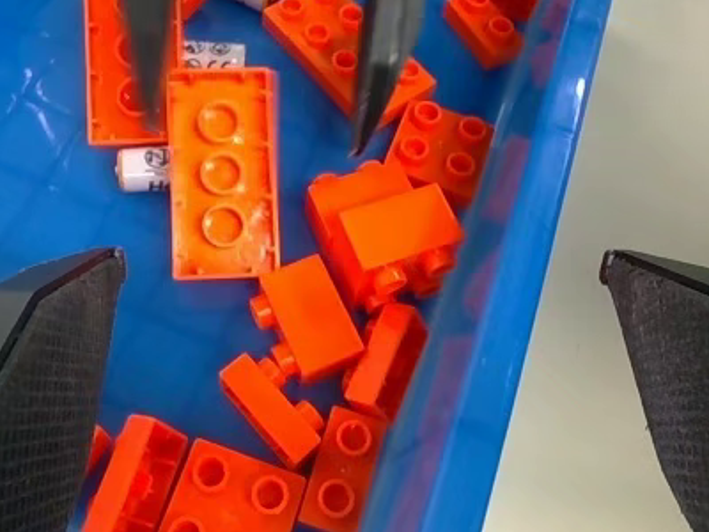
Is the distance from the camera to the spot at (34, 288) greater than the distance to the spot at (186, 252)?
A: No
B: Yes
A
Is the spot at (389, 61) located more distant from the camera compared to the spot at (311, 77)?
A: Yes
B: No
B
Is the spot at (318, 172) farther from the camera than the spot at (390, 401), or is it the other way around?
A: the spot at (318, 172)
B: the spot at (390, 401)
A
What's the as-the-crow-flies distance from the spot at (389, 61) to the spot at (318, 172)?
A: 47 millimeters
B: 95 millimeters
A
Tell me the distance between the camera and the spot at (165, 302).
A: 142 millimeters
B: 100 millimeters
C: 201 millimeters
C
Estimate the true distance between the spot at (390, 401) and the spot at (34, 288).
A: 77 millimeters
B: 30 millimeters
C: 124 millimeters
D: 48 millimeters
C
